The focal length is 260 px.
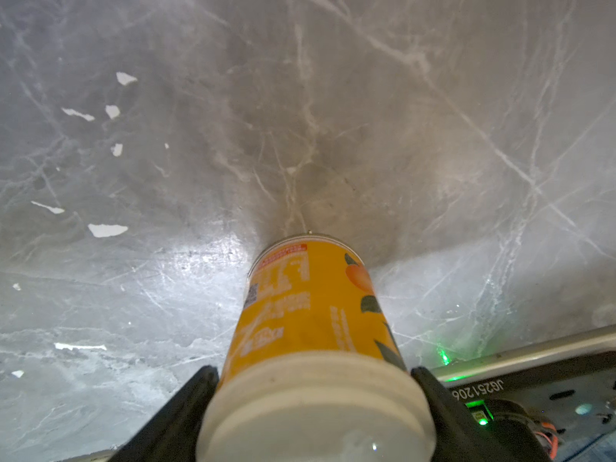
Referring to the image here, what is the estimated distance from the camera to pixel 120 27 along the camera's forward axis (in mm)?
91

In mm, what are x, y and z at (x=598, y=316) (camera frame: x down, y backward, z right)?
(50, -161, 181)

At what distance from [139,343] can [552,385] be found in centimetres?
24.9

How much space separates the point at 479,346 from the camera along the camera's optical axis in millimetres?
165

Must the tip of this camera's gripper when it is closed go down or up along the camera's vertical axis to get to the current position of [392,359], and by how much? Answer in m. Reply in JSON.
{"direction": "up", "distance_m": 0.017}

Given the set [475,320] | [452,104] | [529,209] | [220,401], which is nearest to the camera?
[220,401]

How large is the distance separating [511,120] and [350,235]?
0.082 m

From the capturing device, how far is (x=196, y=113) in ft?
0.340

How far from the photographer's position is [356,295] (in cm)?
9.2

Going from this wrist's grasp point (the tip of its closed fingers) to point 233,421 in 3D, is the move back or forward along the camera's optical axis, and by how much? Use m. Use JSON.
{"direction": "back", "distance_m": 0.034}

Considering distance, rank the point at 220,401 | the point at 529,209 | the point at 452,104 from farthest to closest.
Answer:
the point at 529,209 → the point at 452,104 → the point at 220,401

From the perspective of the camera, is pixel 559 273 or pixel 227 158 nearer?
pixel 227 158

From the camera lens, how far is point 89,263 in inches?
4.97

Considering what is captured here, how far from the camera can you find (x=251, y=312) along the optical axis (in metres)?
0.091

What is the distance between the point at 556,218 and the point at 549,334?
0.080 m

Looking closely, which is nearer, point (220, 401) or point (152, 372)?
point (220, 401)

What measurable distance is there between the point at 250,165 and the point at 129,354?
12.8 cm

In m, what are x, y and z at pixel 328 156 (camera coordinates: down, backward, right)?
(-0.030, -0.113, 0.009)

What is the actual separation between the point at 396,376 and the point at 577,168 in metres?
0.133

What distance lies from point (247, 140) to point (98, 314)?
0.120 meters

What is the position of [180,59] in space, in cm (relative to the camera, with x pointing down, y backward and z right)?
(-5.9, -9.6, -4.7)

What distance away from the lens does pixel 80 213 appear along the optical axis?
11.6 cm

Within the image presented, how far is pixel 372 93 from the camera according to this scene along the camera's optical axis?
0.104 m

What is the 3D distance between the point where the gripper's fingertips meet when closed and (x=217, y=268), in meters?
0.068

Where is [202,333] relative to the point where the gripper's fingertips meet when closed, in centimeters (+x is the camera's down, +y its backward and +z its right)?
(0.4, -5.3, -6.1)

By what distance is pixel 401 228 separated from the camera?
129 mm

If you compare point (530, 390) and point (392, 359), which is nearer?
point (392, 359)
